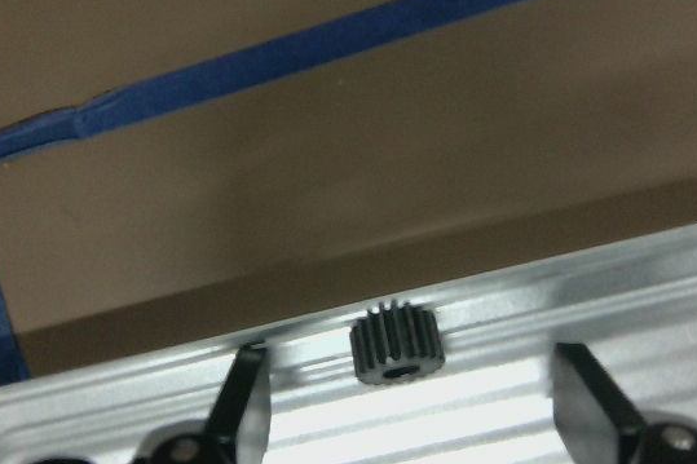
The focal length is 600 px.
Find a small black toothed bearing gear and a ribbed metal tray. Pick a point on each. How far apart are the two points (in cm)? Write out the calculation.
Small black toothed bearing gear: at (395, 343), depth ~ 13.9 cm
Ribbed metal tray: at (670, 306), depth ~ 14.8 cm
Difference in the image plane ~ 6.9 cm
Depth difference = 14.8 - 13.9 = 0.9 cm
Total distance = sqrt(difference in the image plane**2 + depth difference**2) = sqrt(6.9**2 + 0.9**2) = 7.0 cm
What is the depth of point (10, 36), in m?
0.164
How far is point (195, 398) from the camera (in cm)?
15.6
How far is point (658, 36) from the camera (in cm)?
15.2
